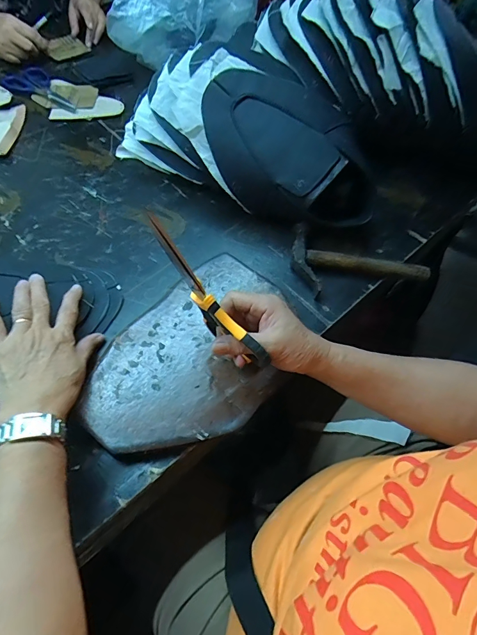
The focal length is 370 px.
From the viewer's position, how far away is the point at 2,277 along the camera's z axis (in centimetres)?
40.5

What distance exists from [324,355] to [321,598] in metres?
0.199

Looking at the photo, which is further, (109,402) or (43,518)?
(109,402)

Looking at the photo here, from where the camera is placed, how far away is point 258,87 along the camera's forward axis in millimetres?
474

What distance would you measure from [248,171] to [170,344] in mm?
254

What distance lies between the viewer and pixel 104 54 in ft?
2.536

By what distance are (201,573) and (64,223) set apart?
49.6cm

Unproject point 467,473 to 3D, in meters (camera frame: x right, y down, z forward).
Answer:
(0.151, 0.103, 0.247)

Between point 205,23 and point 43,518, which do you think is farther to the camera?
point 205,23

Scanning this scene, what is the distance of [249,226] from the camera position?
0.540 m

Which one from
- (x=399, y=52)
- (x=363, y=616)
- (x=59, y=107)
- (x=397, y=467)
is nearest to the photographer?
(x=363, y=616)

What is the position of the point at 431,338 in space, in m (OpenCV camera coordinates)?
(0.700, 0.077, 1.352)

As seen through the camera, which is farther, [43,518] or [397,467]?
[397,467]

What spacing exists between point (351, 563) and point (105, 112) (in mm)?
763

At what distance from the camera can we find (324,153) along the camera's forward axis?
485mm

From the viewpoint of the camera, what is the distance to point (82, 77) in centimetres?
73.8

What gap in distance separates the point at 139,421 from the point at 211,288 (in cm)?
18.6

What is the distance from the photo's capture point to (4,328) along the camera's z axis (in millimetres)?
362

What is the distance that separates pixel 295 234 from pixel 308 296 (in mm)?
96

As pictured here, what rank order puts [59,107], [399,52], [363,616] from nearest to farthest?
[363,616]
[399,52]
[59,107]

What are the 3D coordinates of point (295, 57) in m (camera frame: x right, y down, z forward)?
(0.085, -0.391, 0.546)

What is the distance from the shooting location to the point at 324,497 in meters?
0.380

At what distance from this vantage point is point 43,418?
305mm
